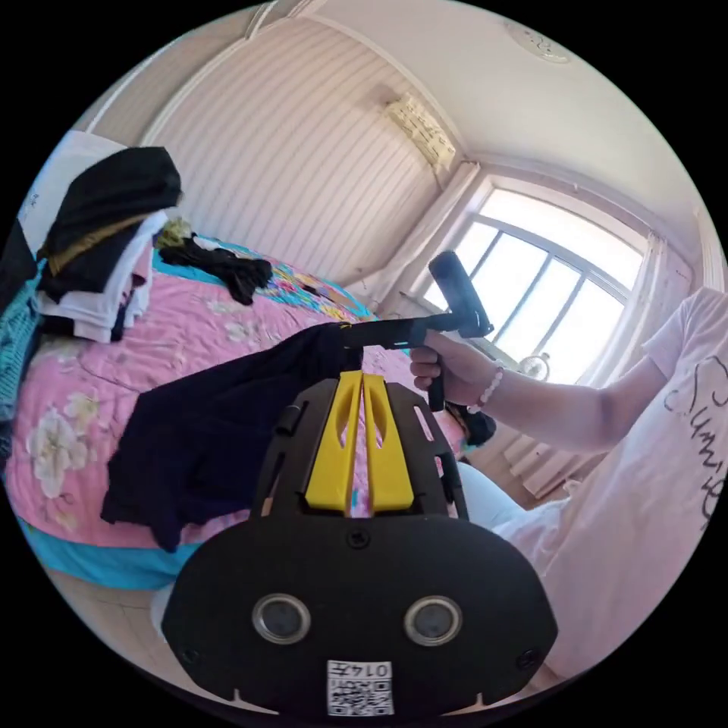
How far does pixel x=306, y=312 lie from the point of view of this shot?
1.041 m
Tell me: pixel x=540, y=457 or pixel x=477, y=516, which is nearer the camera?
pixel x=477, y=516
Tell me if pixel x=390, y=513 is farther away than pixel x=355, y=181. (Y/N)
N
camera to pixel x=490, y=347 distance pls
1.877 m
